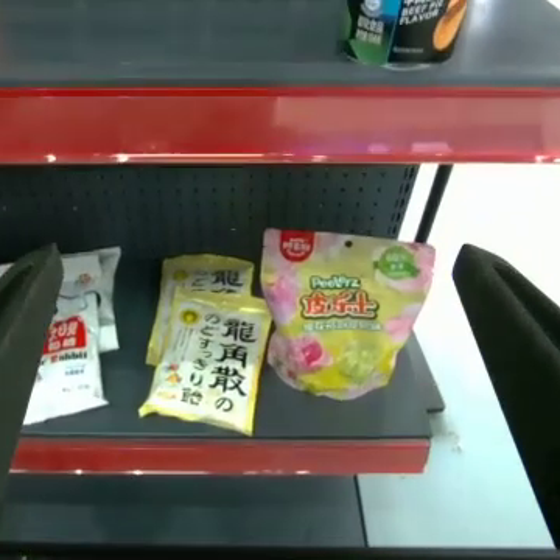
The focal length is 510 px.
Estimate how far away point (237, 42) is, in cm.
30.3
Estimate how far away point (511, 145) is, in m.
0.281
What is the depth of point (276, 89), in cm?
26.5
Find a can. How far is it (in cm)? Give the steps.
Position in the image: (402, 31)
Edge pixels: (344, 34), (458, 34)
Size in the image = 458 - 344 = 114 px
Real size ≈ 5.7 cm
Depth = focal length * real size / size in the image = 510 * 5.7 / 114 = 25.5 cm
